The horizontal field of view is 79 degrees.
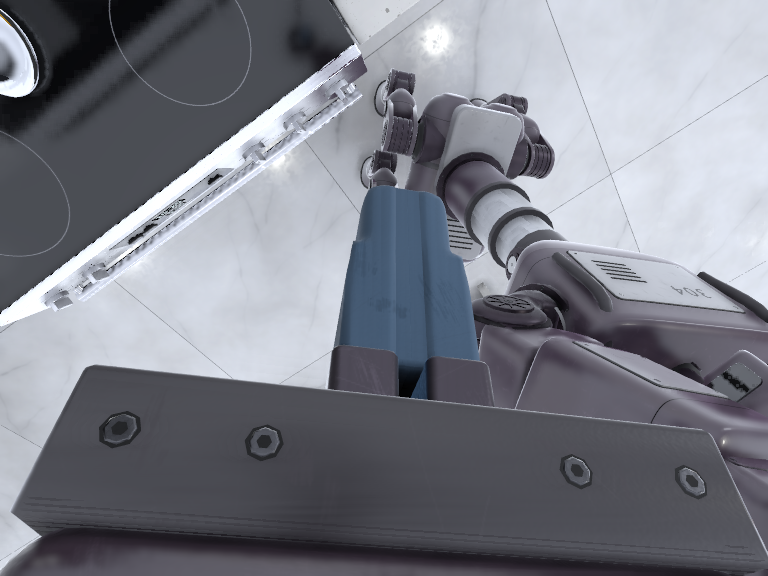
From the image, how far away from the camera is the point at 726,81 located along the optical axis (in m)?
1.883

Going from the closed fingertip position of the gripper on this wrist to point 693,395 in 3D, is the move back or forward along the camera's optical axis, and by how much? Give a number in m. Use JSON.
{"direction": "forward", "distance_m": 0.234}

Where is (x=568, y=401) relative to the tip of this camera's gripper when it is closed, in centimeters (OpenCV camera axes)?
(15.4, 10.9, 26.7)

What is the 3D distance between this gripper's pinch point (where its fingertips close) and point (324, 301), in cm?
200.5

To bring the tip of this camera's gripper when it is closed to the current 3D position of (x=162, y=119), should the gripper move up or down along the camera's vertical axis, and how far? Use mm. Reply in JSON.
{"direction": "up", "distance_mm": 276}

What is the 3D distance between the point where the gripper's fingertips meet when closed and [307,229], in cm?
183.9

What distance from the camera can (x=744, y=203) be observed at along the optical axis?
2.199 meters

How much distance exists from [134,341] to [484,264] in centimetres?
160.0

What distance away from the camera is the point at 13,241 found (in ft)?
2.845

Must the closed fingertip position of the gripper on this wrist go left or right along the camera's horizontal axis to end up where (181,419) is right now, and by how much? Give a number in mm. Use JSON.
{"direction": "left", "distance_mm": 29}

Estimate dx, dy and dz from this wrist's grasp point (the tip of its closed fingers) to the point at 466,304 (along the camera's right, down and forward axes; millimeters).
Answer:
(14, 16, -38)

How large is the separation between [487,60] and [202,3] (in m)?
1.238

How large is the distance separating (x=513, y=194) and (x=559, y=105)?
1.006 m

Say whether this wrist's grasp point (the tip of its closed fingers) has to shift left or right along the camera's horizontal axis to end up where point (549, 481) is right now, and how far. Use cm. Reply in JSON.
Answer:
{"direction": "right", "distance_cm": 2.0}

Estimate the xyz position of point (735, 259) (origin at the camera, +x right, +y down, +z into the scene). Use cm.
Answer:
(177.1, -14.4, 236.4)

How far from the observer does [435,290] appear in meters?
0.093

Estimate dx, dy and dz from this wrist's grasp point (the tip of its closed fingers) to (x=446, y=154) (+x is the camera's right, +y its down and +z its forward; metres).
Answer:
(0.164, -0.343, 1.117)

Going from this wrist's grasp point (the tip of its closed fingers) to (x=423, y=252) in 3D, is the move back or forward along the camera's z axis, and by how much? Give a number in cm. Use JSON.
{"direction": "back", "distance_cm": 3.0}

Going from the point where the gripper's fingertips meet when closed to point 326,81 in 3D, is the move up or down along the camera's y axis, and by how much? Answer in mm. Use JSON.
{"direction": "up", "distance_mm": 344}

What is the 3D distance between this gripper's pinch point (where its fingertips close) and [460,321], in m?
0.047
